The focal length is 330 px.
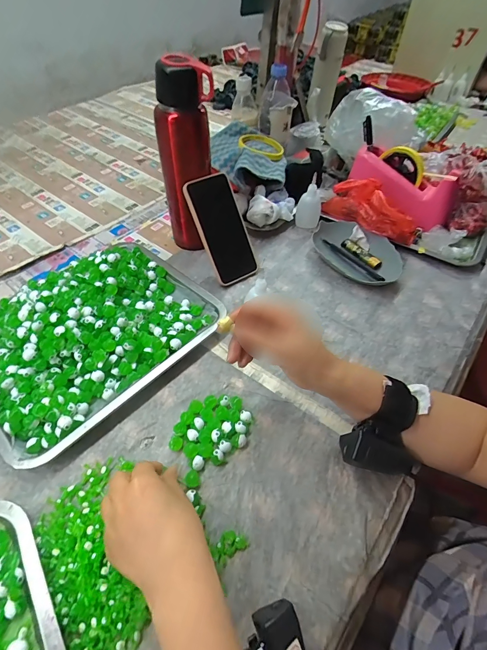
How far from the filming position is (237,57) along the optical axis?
4.354 ft

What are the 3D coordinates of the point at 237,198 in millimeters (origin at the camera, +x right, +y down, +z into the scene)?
(-12, -230, 607)

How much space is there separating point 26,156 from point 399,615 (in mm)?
1079

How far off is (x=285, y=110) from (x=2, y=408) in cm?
70.7

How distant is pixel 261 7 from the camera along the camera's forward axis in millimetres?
659

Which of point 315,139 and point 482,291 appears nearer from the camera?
point 482,291

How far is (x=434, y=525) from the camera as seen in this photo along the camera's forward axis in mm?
436

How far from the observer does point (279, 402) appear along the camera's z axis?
410mm

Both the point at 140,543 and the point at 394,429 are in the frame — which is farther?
the point at 394,429

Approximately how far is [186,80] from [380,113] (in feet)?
1.163

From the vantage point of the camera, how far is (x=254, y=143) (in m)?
0.679

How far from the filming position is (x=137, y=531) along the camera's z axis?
0.257 meters

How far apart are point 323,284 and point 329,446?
264 millimetres

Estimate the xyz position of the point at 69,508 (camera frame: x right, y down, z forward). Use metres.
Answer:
(-0.172, 0.182, 0.330)

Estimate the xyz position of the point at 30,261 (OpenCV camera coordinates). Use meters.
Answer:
(-0.359, -0.107, 0.562)

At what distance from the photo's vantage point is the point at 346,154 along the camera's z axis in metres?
0.674

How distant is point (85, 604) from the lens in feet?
0.902

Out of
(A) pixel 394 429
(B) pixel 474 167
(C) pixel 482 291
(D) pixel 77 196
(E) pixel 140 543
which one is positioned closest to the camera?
(E) pixel 140 543

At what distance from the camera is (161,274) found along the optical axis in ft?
1.720

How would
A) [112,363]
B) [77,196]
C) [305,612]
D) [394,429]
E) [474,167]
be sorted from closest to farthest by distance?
[305,612] < [394,429] < [112,363] < [474,167] < [77,196]

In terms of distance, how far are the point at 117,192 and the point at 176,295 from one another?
34.3 centimetres

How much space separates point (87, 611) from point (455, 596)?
1.163ft

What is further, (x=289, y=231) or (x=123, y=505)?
(x=289, y=231)
